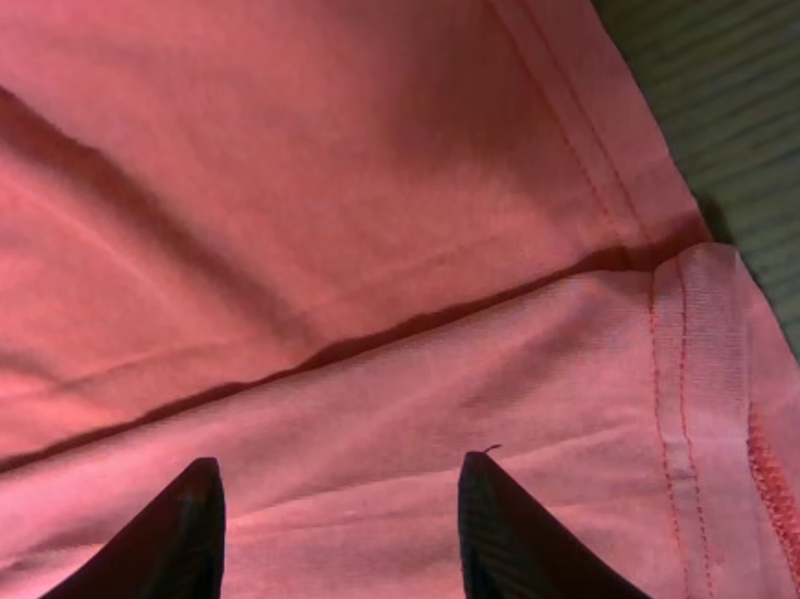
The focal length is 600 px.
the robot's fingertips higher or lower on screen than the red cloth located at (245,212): Lower.
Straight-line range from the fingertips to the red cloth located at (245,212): 9.4 centimeters.
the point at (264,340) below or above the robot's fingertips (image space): Above.
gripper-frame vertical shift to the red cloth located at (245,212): Up 2.0 centimeters.
